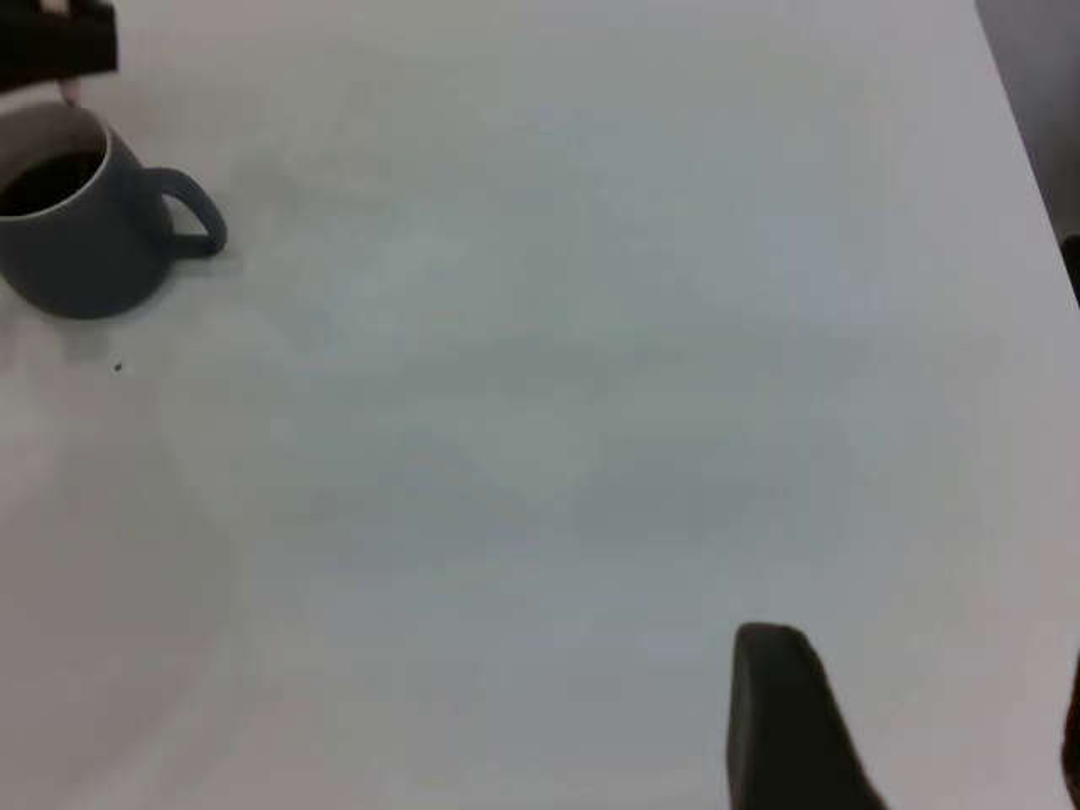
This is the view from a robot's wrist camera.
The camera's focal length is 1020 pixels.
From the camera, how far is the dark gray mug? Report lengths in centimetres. 54.1 cm
